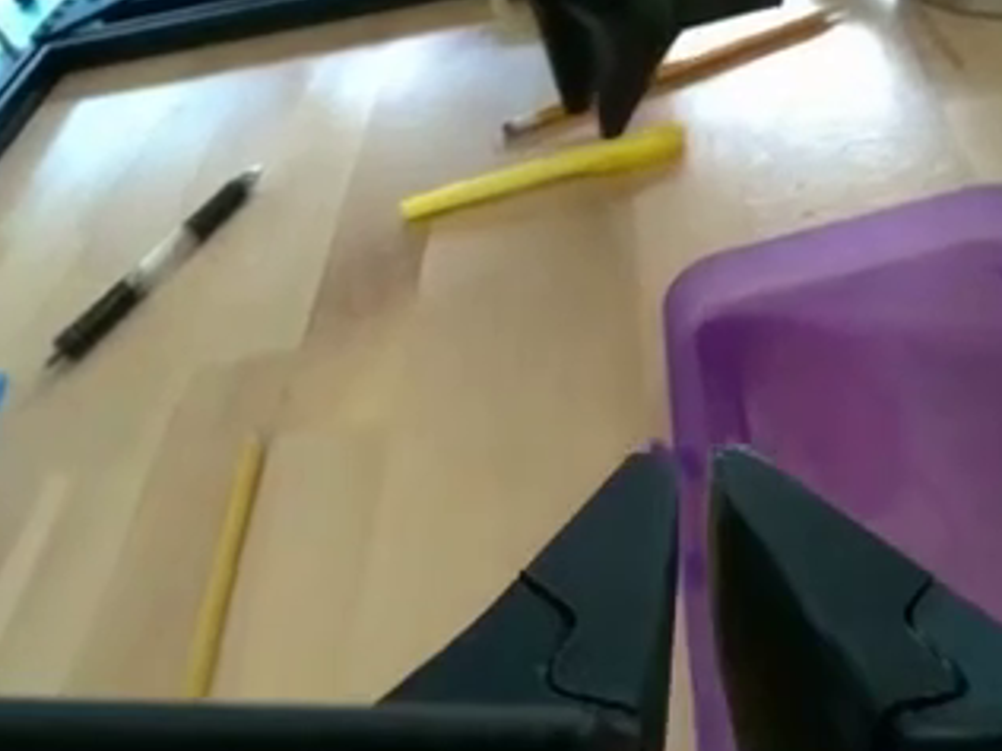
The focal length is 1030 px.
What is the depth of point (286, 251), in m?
0.478
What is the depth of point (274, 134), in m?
0.566
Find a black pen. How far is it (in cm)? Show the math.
Position in the image: (137, 286)
Endpoints: (49, 366), (259, 168)
Span in pixels = sqrt((259 - 49)**2 + (366 - 168)**2) = 289 px
Actual span ~ 14.1 cm
Distance = focal length * actual span / span in pixels = 1030 * 14.1 / 289 = 50.3 cm
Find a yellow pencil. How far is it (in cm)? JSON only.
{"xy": [214, 609], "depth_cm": 33.0}
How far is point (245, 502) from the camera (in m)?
0.363
